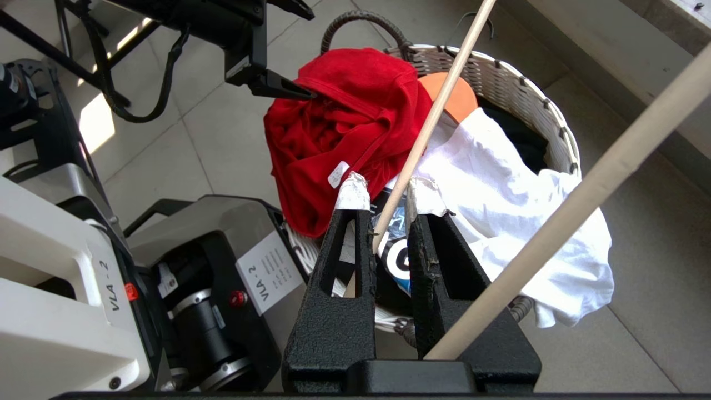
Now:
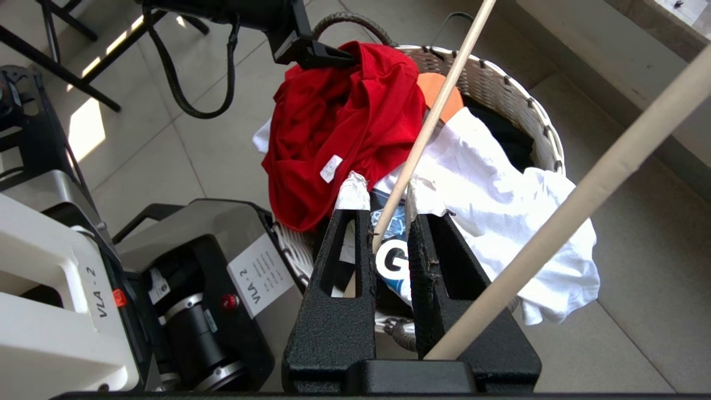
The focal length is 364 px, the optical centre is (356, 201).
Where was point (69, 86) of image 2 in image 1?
[80, 81]
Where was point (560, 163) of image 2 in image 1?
[575, 165]
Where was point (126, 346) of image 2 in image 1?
[138, 340]
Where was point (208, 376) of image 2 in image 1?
[215, 372]
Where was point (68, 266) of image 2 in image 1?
[82, 259]
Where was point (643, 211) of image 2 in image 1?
[655, 216]
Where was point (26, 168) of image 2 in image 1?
[41, 161]
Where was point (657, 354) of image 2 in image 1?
[668, 360]
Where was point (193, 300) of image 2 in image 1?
[201, 295]
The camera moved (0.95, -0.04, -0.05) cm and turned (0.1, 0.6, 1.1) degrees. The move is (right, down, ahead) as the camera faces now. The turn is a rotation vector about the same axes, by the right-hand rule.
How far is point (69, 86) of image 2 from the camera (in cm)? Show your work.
Same point in image 1: (80, 81)
Lens distortion: small
With the camera's turn undone = (80, 81) rotated by (-0.1, -0.6, -1.1) degrees = (72, 86)
Disparity in x = 72 - 69 = 3 px, too small to triangulate
Depth ~ 133.0 cm
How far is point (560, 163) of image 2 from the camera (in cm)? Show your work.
Same point in image 1: (575, 165)
Lens distortion: small
With the camera's turn undone = (575, 165) rotated by (-0.1, -0.6, -1.1) degrees = (569, 162)
Disparity in x = 569 - 560 = 9 px, too small to triangulate
Depth ~ 36.2 cm
